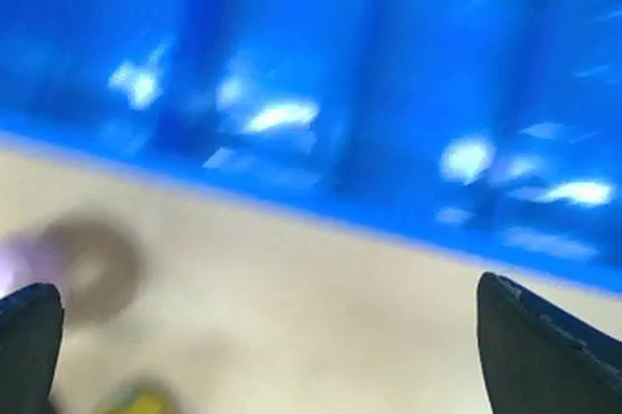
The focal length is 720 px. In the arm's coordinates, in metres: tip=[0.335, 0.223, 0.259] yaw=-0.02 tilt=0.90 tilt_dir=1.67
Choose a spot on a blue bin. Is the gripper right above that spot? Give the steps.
Blue bin: pixel (201, 4)
Where the gripper would land: (351, 245)
Error right in the image: about -0.066 m
Error up in the image: about 0.117 m
Image right, in the arm's axes = (cos(yaw), sin(yaw)) = (cos(-0.02), sin(-0.02)) = (1.000, -0.020)
Image up, in the arm's axes = (-sin(yaw), cos(yaw)) = (0.020, 1.000)
Move = error right * image right + error up * image up = -0.066 * (1.000, -0.020) + 0.117 * (0.020, 1.000) = (-0.064, 0.118) m
Target = tip + move = (0.335, 0.223) + (-0.064, 0.118) = (0.271, 0.341) m
Distance to move = sqrt((-0.064)^2 + 0.118^2) = 0.134 m
Lined up (within 0.02 m)? 0.134 >= 0.02, so no
